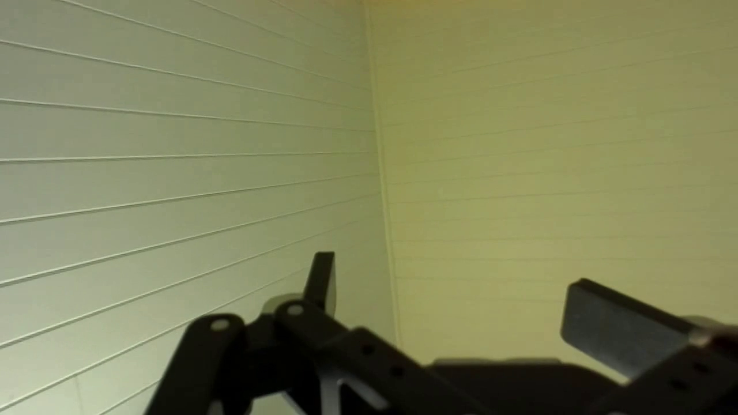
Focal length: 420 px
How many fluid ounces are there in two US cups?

There are 16 US fluid ounces in two US cups.

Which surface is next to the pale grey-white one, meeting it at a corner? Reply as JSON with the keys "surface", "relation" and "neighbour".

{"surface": "yellowish wall", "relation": "next to", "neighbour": "pale grey-white wall"}

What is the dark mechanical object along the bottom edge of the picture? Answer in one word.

Gripper

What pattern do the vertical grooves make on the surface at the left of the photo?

The grooves aren't vertical; they run roughly sideways.

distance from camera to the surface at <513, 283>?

The depth is 159.2 cm.

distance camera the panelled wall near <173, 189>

About 86.0 cm from the camera.

